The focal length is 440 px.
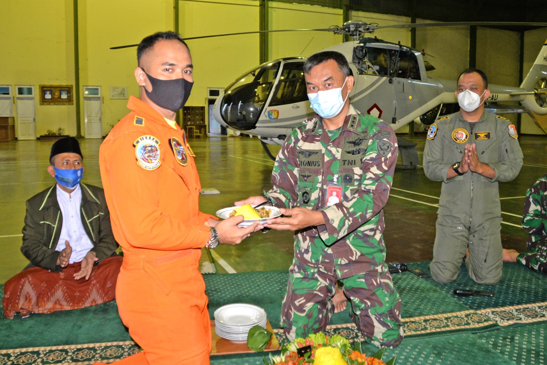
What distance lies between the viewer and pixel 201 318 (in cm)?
186

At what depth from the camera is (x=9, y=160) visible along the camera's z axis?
12406 mm

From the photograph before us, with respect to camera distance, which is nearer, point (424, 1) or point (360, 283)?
point (360, 283)

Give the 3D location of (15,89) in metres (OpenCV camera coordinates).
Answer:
(-11.60, -4.17, 19.70)

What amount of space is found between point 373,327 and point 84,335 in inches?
75.8

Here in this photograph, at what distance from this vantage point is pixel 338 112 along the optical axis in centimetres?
264

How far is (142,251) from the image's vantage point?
1.73 m

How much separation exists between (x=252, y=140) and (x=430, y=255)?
18.2 metres

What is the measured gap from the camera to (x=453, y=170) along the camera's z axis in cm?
381

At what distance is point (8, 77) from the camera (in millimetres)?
19469

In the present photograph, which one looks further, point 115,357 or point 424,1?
point 424,1

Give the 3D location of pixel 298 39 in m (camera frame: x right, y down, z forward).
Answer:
(1.34, -7.66, 23.47)

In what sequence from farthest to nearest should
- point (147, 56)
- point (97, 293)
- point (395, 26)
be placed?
1. point (395, 26)
2. point (97, 293)
3. point (147, 56)

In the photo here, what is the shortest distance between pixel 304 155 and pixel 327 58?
597 mm

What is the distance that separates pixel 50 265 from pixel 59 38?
19.6 metres

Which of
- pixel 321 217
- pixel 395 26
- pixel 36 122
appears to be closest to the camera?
pixel 321 217

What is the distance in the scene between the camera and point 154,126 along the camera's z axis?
179 cm

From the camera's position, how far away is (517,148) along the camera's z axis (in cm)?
387

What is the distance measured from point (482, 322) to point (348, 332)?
987 millimetres

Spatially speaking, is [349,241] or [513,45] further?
[513,45]

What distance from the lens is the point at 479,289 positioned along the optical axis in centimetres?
382

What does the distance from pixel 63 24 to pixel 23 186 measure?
554 inches

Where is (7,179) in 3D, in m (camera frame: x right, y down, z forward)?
(-5.58, -0.05, 9.20)
